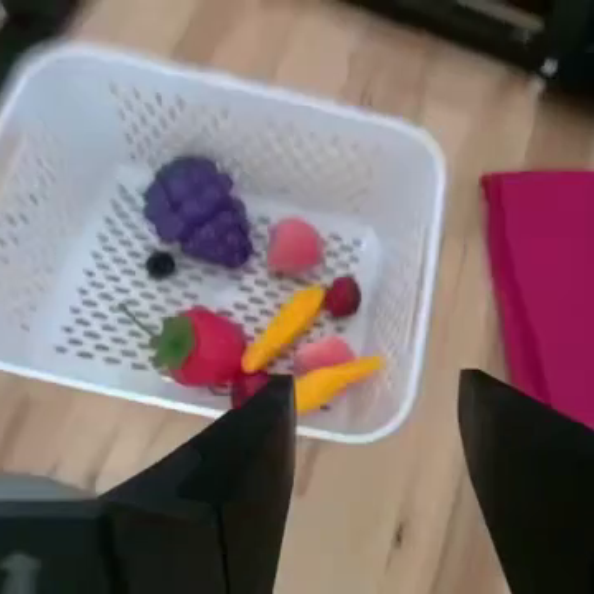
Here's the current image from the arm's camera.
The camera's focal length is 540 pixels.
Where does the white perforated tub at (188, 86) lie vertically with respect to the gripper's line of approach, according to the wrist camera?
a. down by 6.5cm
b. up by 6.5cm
b.
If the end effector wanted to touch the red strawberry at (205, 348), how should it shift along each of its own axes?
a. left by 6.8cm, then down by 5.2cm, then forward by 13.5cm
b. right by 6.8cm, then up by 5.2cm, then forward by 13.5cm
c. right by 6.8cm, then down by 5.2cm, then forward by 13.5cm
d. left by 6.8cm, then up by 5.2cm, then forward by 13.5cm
a.
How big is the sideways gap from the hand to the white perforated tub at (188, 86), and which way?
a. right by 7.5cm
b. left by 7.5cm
b.
